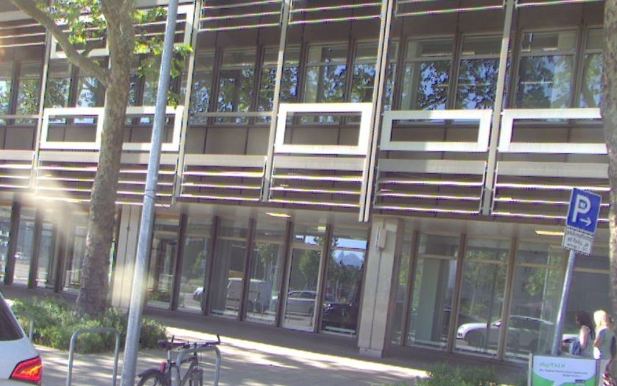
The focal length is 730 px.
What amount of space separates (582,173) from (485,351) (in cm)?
913

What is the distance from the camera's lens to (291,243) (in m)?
21.6

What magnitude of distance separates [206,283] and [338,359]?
7.34 metres

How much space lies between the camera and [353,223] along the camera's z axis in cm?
1986

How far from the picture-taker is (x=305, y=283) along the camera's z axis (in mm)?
22785

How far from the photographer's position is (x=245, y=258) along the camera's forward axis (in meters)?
21.8

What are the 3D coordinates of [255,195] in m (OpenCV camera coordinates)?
(-1.36, 0.06, 18.56)

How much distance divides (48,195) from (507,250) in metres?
13.4

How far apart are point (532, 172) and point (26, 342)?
41.6 ft

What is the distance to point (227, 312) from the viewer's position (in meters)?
25.6

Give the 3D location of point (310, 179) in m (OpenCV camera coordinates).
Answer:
(0.01, -0.28, 16.83)

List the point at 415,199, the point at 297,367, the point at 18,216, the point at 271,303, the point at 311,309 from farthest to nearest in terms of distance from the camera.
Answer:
the point at 18,216
the point at 311,309
the point at 271,303
the point at 415,199
the point at 297,367

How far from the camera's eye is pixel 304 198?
18.0 meters

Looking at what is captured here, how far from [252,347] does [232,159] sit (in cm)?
445

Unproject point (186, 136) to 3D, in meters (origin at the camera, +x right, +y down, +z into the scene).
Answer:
(-3.11, -1.36, 18.47)

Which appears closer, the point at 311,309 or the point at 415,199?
the point at 415,199

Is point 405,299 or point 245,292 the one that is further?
point 245,292

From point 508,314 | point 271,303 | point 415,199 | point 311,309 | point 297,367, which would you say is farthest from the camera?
point 311,309

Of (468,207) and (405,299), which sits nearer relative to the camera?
(468,207)

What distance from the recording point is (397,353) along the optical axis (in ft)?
60.5

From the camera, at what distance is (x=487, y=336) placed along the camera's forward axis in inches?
884

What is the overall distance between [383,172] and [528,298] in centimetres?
831

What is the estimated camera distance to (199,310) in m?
22.5
